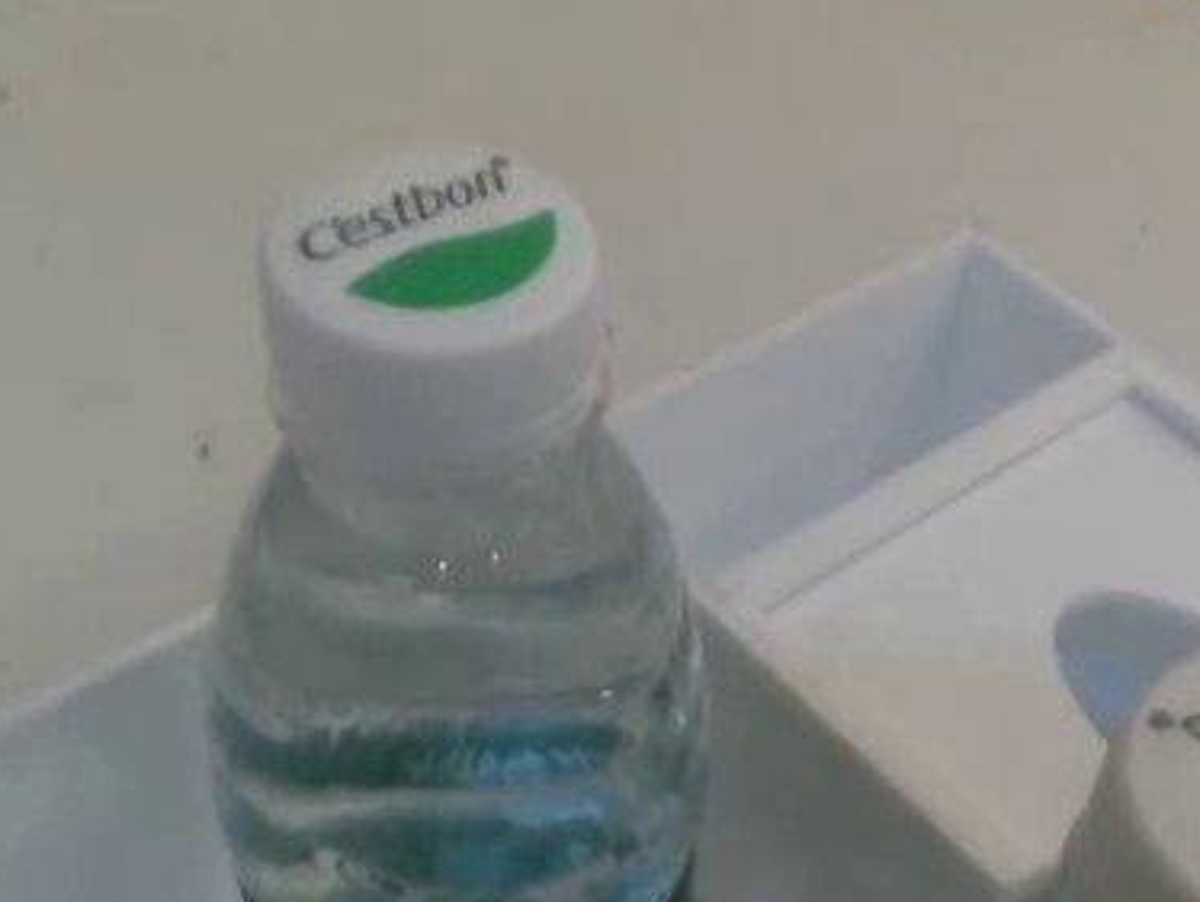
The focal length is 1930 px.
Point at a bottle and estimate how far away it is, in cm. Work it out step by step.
Pixel: (463, 707)
Edges: (213, 682), (701, 682)
Size in the image = 701 − 213 = 488 px
Actual size ≈ 5.5 cm
Distance from the camera = focal length × actual size / size in the image = 1930 × 5.5 / 488 = 21.8 cm
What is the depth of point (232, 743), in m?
0.22
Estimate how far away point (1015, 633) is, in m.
0.31
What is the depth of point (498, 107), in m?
0.52
